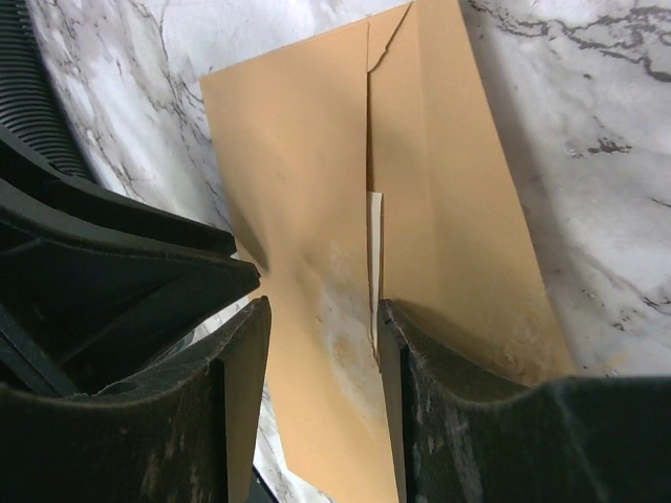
Need to know if the spot at pixel (166, 223) is further from the camera than the spot at pixel (618, 367). Return JSON.
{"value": true}
Tell which is farther away: the spot at pixel (330, 464) or the spot at pixel (334, 358). Return JSON.
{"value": "spot at pixel (330, 464)"}
what is distance between the spot at pixel (330, 464) and the spot at pixel (334, 358)
Give it in centimeters. Return JSON.
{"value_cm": 7.2}
From the camera, how far is the spot at pixel (413, 402)? Give it in centimeters. Return JSON.
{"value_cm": 8.2}
I need to know: is the spot at pixel (214, 188) nearer the camera than the spot at pixel (239, 129) is? Return JSON.
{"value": false}
What is the true 3D distance from the spot at pixel (239, 129) to the spot at pixel (413, 402)? Give it in centimeters. Return JSON.
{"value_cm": 13.6}
